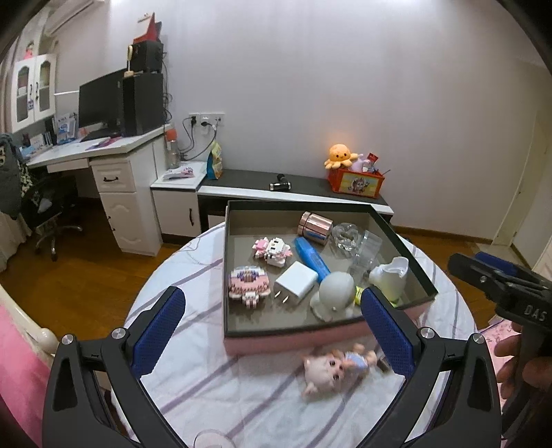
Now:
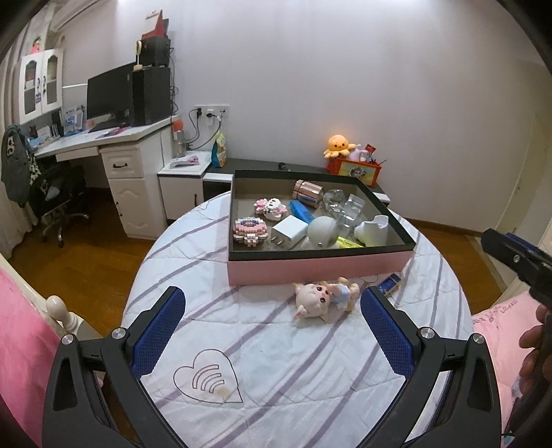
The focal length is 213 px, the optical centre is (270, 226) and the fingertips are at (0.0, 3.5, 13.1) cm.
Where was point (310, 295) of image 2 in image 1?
[322, 374]
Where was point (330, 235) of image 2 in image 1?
[347, 298]
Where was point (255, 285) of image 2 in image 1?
[257, 354]
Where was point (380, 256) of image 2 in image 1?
[400, 312]
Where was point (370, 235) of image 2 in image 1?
[389, 283]
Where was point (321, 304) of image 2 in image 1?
[334, 381]
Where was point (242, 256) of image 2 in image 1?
[242, 333]
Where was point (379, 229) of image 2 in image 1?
[400, 278]
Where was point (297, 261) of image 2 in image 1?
[307, 333]
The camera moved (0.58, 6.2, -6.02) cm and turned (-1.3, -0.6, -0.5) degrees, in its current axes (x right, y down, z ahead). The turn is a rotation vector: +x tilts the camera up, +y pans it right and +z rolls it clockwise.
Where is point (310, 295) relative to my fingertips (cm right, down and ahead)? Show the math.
In image 1: (322, 374)
Lens distortion: too large to triangulate
Estimated depth ≈ 22.8 cm
Right of the camera ≈ 4.5 cm
Down from the camera ≈ 7.8 cm
From the fingertips = (right, down, depth) − fingertips = (4.5, 7.8, 22.8) − (0.0, 3.5, 13.1) = (4.5, 4.3, 9.7) cm
Between the fingers? no
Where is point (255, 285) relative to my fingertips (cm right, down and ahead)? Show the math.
In image 1: (257, 354)
Lens distortion: too large to triangulate
Estimated depth ≈ 27.0 cm
Right of the camera ≈ -2.0 cm
Down from the camera ≈ 7.6 cm
From the fingertips = (right, down, depth) − fingertips = (-2.0, 7.6, 27.0) − (0.0, 3.5, 13.1) = (-2.0, 4.1, 13.9) cm
Between the fingers? no
